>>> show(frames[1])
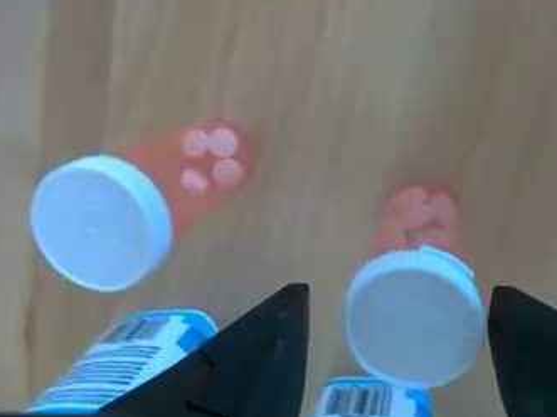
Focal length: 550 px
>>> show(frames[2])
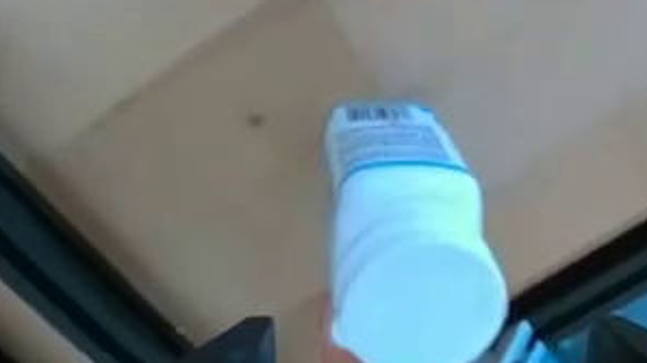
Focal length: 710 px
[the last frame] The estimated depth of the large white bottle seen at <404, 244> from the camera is 6in.
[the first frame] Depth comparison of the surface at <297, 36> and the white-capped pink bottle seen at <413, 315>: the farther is the surface at <297, 36>.
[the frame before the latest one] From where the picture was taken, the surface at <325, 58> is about 6in away.
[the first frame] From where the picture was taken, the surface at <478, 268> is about 6in away.
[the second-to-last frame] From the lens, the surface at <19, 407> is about 12in away.
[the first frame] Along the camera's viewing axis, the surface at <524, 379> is 3in out.
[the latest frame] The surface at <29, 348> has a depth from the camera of 10in.
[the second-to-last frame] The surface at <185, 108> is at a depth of 7in.
